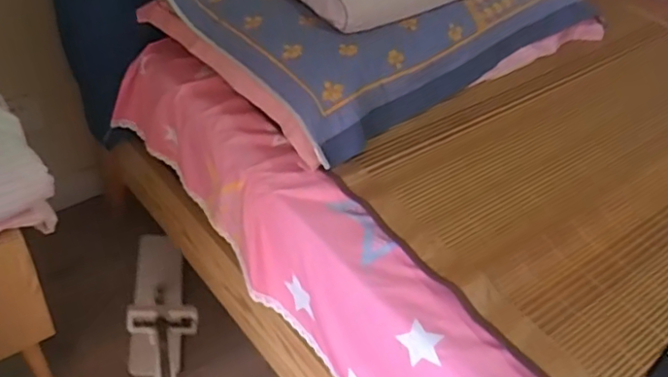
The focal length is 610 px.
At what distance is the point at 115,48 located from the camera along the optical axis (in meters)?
1.055

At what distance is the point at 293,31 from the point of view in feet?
3.059

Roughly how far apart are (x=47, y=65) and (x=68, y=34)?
219mm

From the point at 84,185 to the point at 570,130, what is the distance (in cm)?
98.8

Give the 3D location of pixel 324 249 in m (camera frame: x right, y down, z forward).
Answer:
(-0.012, 0.078, 0.784)

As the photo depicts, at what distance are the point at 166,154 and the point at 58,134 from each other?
35.6 cm

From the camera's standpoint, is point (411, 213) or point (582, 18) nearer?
point (411, 213)

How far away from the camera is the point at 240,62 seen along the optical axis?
91.9cm

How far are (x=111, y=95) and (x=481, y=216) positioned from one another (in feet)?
2.262

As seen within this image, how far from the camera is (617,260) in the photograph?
79.3 cm

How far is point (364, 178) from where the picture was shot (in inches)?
33.45

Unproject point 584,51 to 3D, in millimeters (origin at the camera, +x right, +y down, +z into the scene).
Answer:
(474, -258, 1179)

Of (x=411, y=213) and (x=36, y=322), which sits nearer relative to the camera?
(x=411, y=213)

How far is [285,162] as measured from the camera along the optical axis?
2.830ft

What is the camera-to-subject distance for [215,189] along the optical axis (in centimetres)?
97.2

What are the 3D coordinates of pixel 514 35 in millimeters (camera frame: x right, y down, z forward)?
(326, -278, 1125)

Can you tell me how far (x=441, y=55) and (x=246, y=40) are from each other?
1.039 feet

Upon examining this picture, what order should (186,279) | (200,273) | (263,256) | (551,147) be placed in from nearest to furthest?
(263,256), (551,147), (200,273), (186,279)

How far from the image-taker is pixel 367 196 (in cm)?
82.7

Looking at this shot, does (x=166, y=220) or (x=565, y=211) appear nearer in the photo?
(x=565, y=211)

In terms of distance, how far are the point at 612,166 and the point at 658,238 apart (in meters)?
0.124

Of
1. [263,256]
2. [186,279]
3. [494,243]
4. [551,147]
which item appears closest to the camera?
[494,243]

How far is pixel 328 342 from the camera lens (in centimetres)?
84.6
